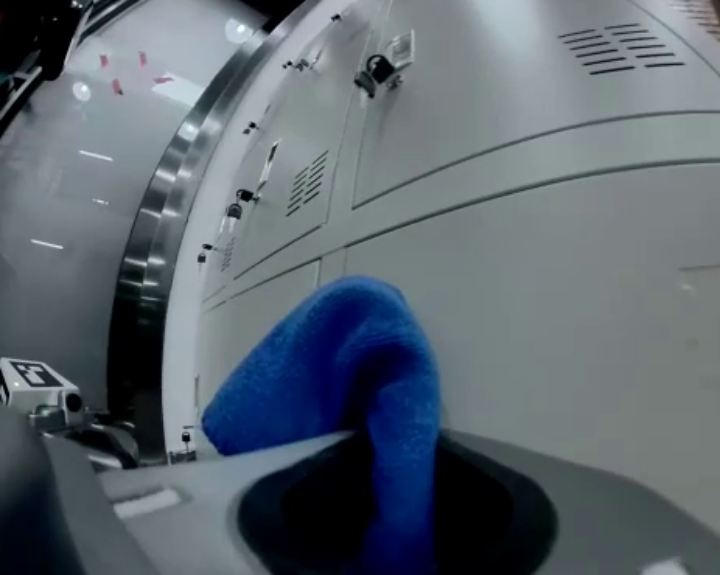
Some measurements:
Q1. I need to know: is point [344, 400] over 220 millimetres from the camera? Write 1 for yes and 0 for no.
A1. 0

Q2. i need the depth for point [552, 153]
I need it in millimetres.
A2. About 84 millimetres from the camera.

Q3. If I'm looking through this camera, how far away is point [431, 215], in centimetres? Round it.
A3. The camera is 13 centimetres from point [431, 215].

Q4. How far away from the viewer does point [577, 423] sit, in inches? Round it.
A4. I'd say 2 inches.

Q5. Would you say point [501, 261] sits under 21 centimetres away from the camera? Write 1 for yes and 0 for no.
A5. 1

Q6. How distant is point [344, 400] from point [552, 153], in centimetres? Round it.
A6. Looks like 15 centimetres.

